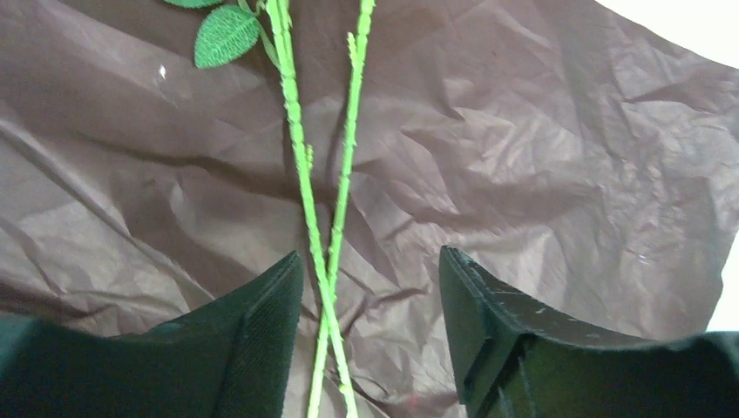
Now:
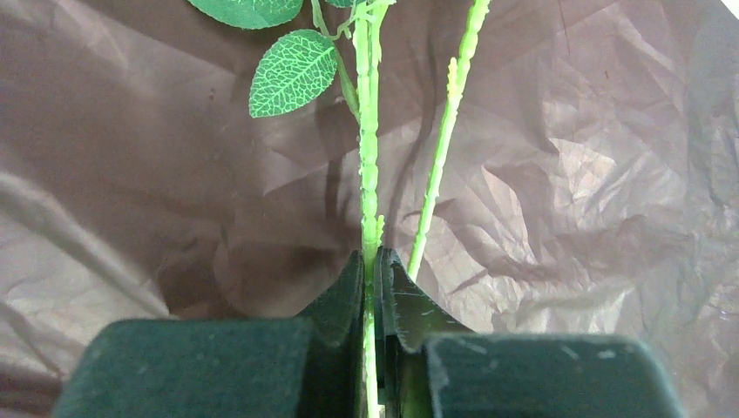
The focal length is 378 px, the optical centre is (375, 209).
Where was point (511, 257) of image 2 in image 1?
[434, 207]
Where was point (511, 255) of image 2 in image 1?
[433, 205]
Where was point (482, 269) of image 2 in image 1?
[409, 217]
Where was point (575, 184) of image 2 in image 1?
[483, 145]
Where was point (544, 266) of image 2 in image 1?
[465, 214]
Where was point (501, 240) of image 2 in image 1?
[423, 193]
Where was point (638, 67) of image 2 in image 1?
[520, 47]
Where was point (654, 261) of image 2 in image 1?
[567, 210]
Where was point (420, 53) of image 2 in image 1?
[332, 41]
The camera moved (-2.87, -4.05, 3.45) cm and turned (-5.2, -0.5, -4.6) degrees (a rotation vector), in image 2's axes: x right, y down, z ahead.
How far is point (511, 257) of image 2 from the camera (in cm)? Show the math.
Match in image 1: (434, 207)
Lens distortion: small
Without the rotation = (434, 207) rotated by (5.2, 0.5, 4.6) degrees = (439, 178)
Disparity in y = 178 − 257 = -79 px
Pixels from centre = 178 − 209 = -31 px
Depth = (focal length × move down − pixels from centre × move ahead) ÷ disparity = (378 × (-4.05) − (-31) × 3.45) ÷ (-79) = (-1530.9 − (-106.95)) ÷ (-79) = -1423.95 ÷ (-79) = 18.0 cm
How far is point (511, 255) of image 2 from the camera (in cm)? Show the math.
Match in image 1: (433, 205)
Lens distortion: small
Without the rotation = (433, 205) rotated by (5.2, 0.5, 4.6) degrees = (438, 175)
Disparity in y = 175 − 255 = -80 px
Pixels from centre = 175 − 209 = -34 px
Depth = (focal length × move down − pixels from centre × move ahead) ÷ disparity = (378 × (-4.05) − (-34) × 3.45) ÷ (-80) = (-1530.9 − (-117.3)) ÷ (-80) = -1413.6 ÷ (-80) = 17.7 cm
